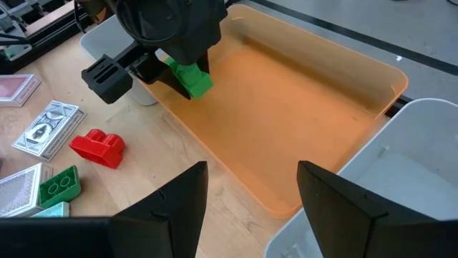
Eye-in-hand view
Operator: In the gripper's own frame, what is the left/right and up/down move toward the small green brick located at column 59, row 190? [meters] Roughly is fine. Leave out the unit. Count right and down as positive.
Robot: (-0.22, 0.11)
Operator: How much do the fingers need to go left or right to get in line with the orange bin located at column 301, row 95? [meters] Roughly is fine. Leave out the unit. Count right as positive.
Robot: 0.08
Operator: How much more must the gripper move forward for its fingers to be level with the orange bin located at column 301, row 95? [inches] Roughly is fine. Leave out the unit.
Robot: 8
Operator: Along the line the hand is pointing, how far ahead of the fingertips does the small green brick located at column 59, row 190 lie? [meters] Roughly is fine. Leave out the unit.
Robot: 0.14
